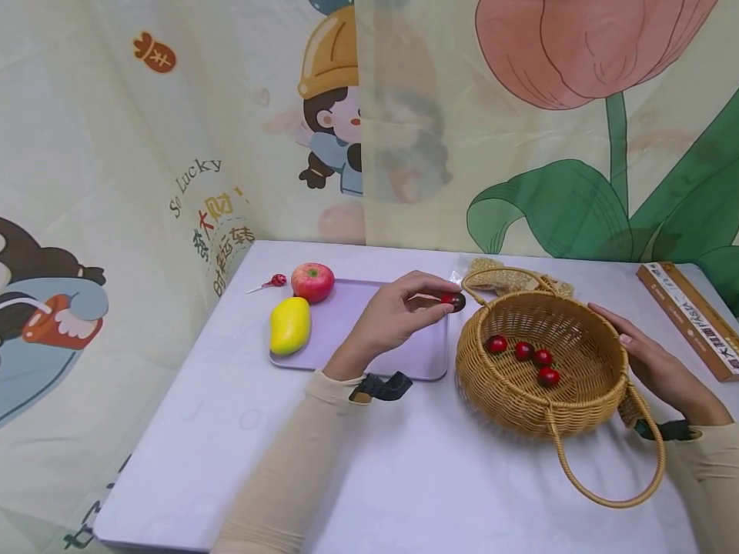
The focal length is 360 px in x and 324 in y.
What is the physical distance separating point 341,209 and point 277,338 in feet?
1.070

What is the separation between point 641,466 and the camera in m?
0.471

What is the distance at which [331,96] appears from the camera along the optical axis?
1.947 ft

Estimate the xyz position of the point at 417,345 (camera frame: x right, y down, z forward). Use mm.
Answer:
(87, 137, 646)

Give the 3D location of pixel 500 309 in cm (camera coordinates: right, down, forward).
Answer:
(22.7, 6.2, 60.7)

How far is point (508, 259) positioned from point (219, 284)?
626 millimetres

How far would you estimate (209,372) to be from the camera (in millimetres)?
620

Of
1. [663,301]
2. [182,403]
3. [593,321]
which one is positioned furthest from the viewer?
[663,301]

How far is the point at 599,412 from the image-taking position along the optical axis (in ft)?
1.373

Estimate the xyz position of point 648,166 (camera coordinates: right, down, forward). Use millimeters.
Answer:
(476, -210, 575)

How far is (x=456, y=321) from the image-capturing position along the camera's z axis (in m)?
0.669

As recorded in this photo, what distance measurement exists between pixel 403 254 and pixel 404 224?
0.264ft

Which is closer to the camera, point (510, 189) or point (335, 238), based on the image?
point (510, 189)

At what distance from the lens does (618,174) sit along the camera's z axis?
0.596 m

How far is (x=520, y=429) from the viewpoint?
0.456 m

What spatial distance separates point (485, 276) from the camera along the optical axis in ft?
2.287

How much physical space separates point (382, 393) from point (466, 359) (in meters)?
0.134

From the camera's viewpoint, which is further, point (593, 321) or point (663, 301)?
point (663, 301)

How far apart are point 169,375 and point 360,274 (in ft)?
1.239

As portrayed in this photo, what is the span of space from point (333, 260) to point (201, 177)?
1.040 feet

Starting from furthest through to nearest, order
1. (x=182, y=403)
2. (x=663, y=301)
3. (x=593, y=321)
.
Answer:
(x=663, y=301) > (x=182, y=403) > (x=593, y=321)

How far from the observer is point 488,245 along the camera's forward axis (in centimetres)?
77.2
